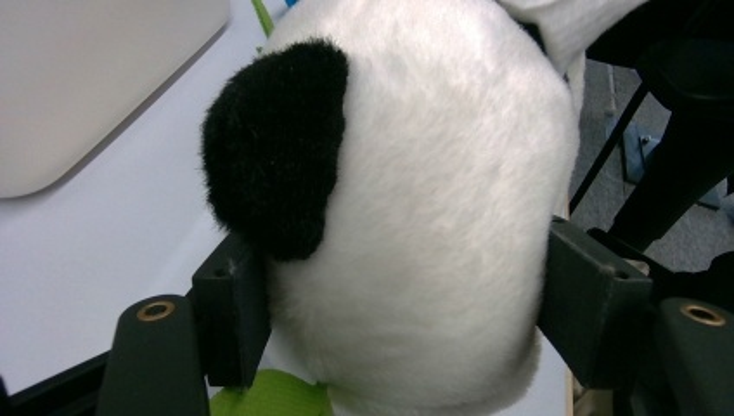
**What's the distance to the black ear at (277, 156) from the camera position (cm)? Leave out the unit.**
6.3

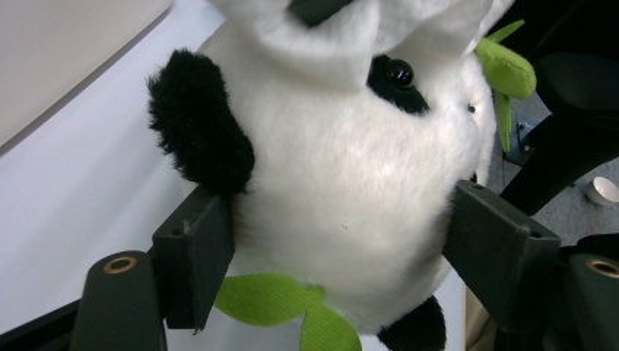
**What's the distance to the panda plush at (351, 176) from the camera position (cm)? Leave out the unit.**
8.6

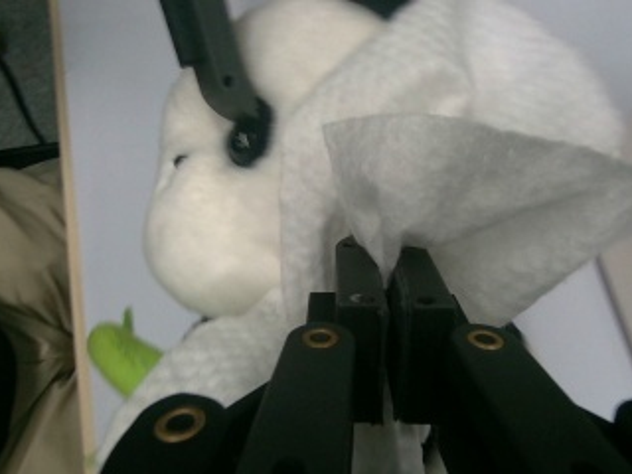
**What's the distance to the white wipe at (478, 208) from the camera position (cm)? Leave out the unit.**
9.6

